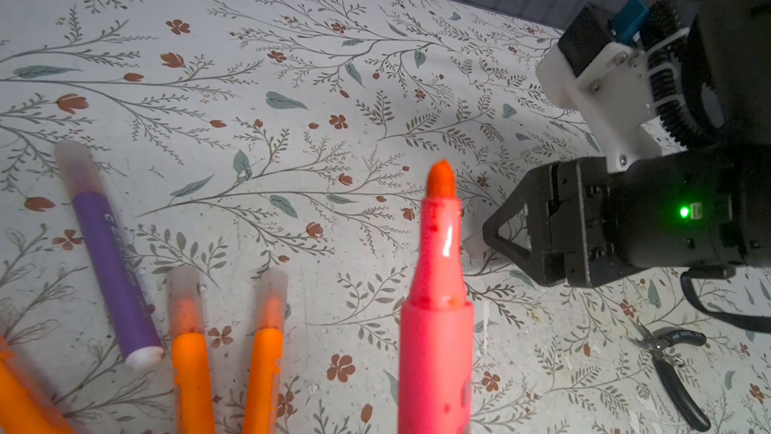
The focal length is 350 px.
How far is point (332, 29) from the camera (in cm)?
36.3
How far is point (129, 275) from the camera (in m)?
0.182
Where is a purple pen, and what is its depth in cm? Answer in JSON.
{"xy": [135, 331], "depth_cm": 17.0}
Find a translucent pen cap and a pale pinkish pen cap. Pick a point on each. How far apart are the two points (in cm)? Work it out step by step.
Translucent pen cap: pixel (271, 308), depth: about 20.1 cm
Pale pinkish pen cap: pixel (184, 279), depth: about 18.9 cm
Offset in the image plane: about 4.5 cm
Depth offset = 20.1 - 18.9 = 1.2 cm
Straight-line distance = sqrt(offset in the image plane^2 + depth offset^2) = sqrt(4.5^2 + 1.2^2) = 4.7 cm
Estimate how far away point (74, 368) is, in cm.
16.5
